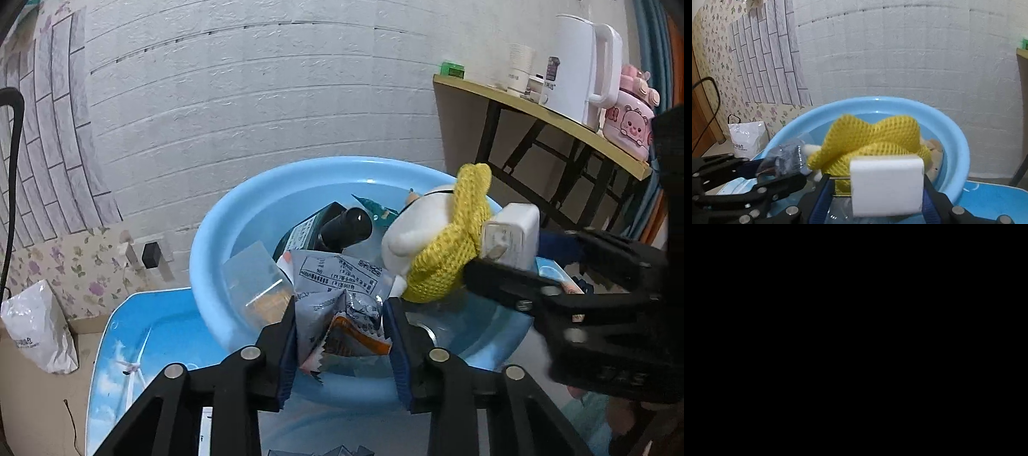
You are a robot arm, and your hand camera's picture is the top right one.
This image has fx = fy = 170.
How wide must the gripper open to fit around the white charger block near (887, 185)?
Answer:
45 mm.
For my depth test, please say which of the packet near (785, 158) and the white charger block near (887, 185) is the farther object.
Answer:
The packet.
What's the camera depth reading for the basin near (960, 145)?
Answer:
173 mm.
